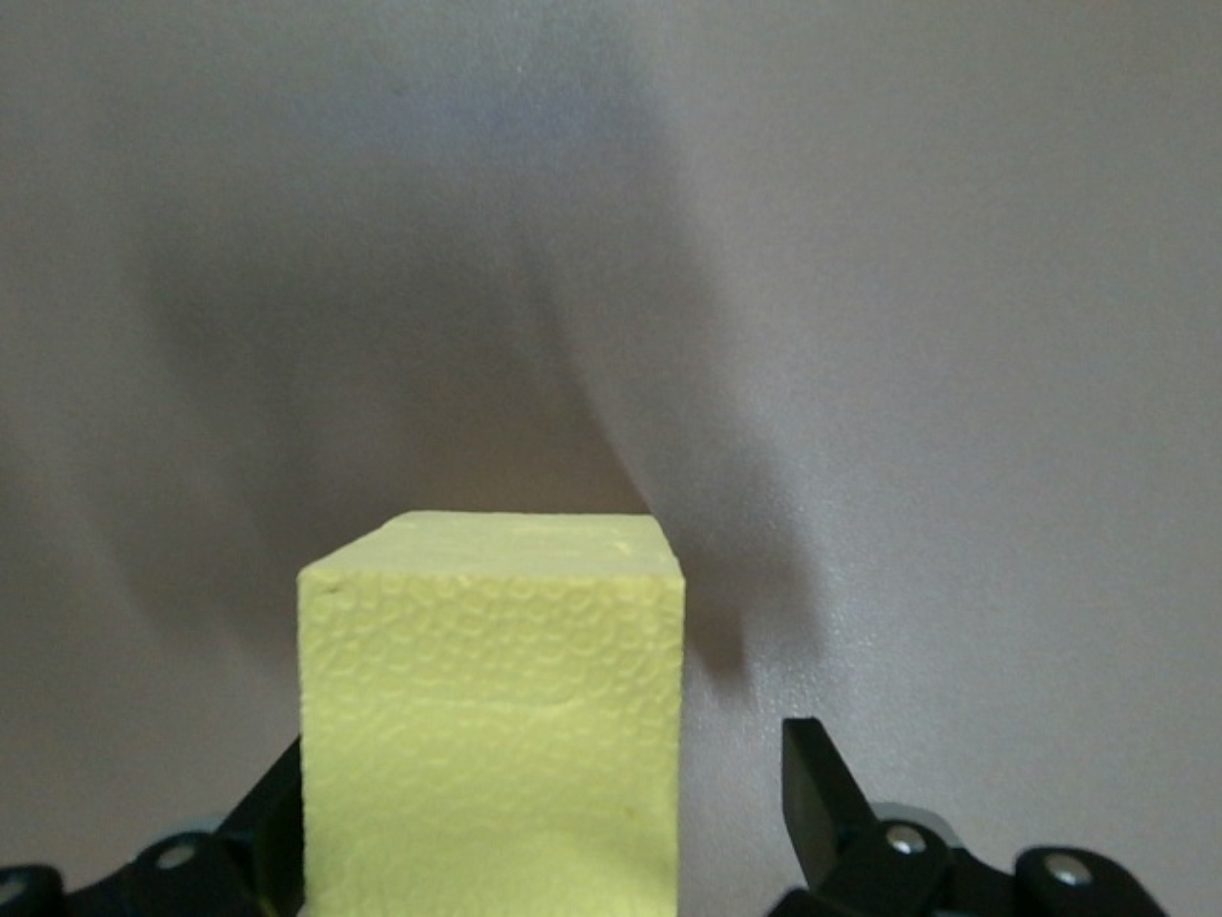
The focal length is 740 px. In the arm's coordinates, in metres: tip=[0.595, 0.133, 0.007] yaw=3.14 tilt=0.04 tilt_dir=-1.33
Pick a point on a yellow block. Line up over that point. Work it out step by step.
Yellow block: pixel (493, 717)
Where the gripper would land: (566, 730)
Offset right in the image: about -0.006 m
Offset up in the image: about 0.027 m
Image right, in the arm's axes = (cos(yaw), sin(yaw)) = (cos(3.14), sin(3.14)) = (-1.000, 0.002)
Image up, in the arm's axes = (-sin(yaw), cos(yaw)) = (-0.002, -1.000)
Move = offset right * image right + offset up * image up = -0.006 * (-1.000, 0.002) + 0.027 * (-0.002, -1.000) = (0.006, -0.027) m
Target = tip + move = (0.595, 0.133) + (0.006, -0.027) = (0.601, 0.106) m
Distance to move = sqrt(0.006^2 + (-0.027)^2) = 0.028 m
Lined up before the move (within 0.02 m)? 0.028 >= 0.02, so no
